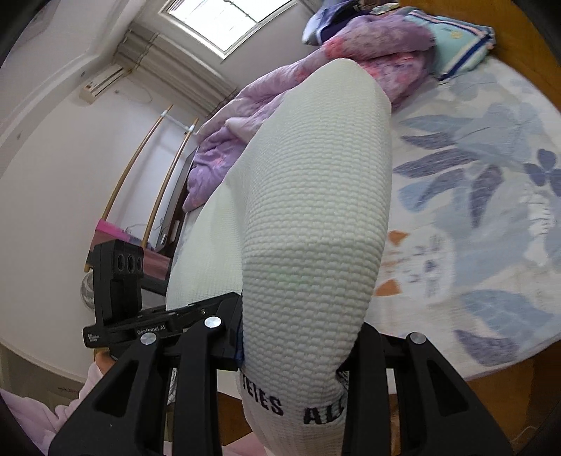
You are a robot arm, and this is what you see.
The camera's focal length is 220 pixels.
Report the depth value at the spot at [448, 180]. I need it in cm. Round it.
42 cm
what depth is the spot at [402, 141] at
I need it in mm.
553 mm
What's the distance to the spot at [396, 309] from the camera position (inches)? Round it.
16 in
